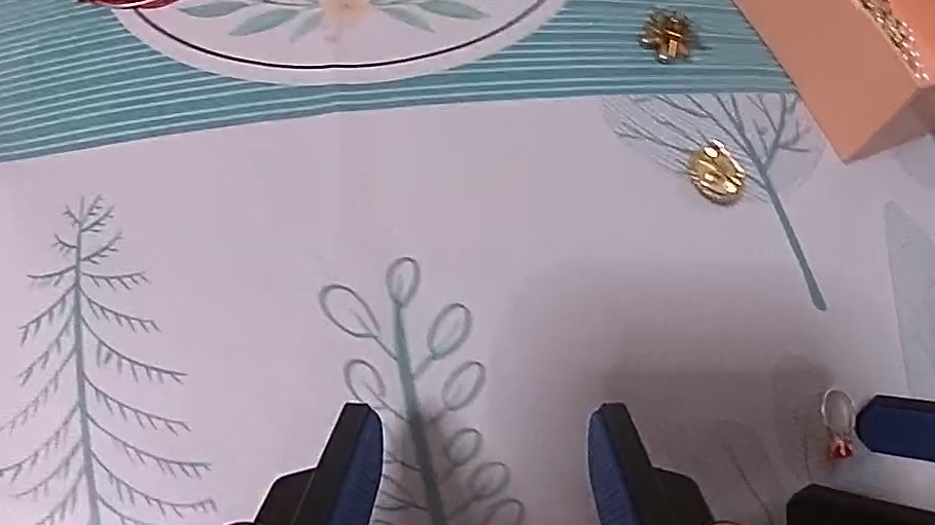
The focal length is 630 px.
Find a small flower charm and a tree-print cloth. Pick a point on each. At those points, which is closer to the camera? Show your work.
Small flower charm: at (712, 169), depth ≈ 19.4 cm
Tree-print cloth: at (38, 280), depth ≈ 14.2 cm
Comparison: 14.2 < 19.4
Closer to the camera: tree-print cloth
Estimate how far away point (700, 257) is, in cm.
18.3
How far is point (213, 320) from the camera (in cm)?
14.9
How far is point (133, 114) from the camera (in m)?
0.170
